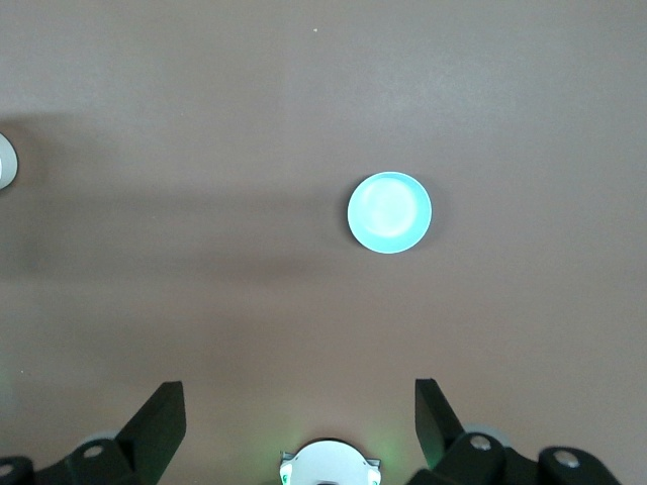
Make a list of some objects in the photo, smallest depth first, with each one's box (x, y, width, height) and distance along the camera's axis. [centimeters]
white round object: [0, 133, 18, 56]; 59.0 cm
light blue round bowl: [348, 172, 84, 82]; 60.1 cm

